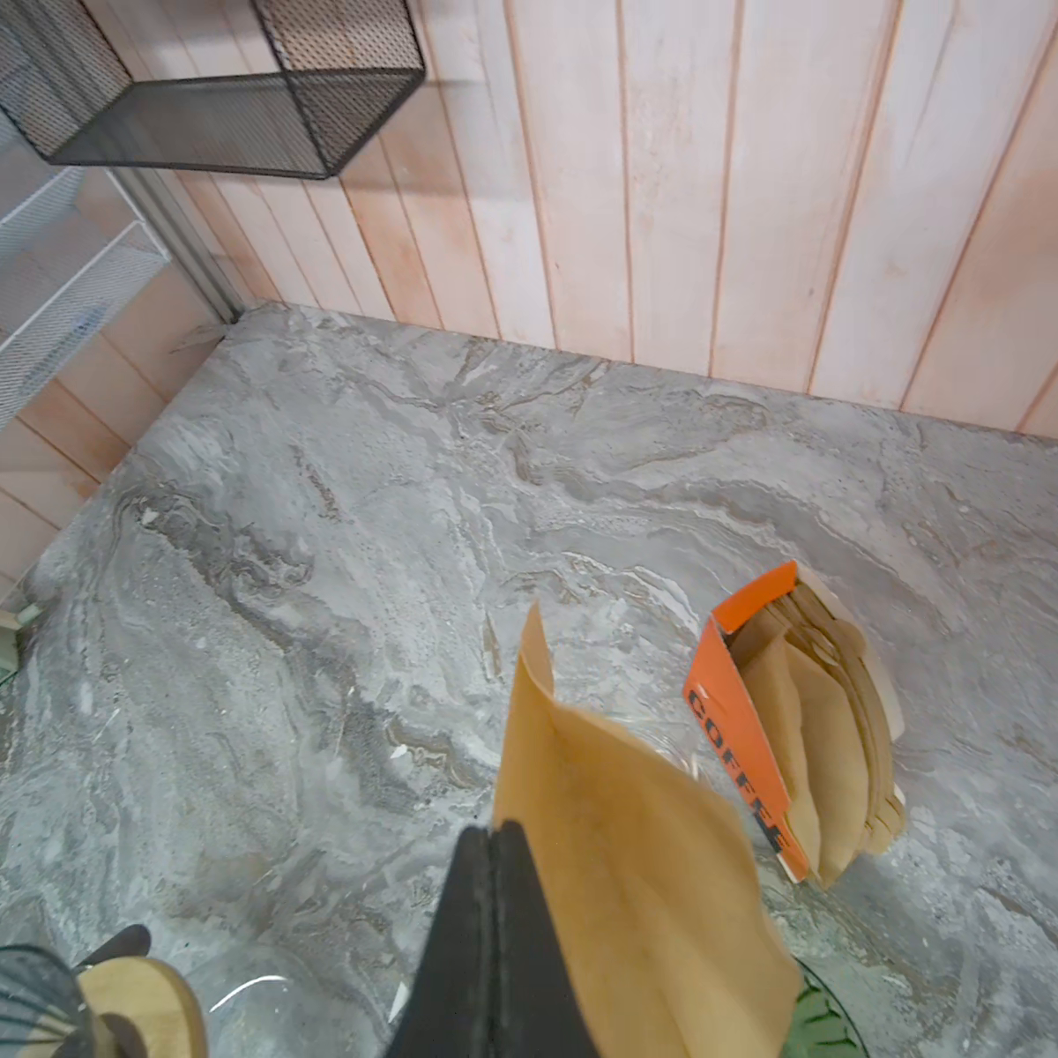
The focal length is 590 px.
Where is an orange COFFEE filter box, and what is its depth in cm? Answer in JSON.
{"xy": [790, 689], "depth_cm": 27.2}
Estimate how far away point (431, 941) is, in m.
0.069
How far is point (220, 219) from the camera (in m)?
0.692
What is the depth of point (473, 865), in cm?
8.2
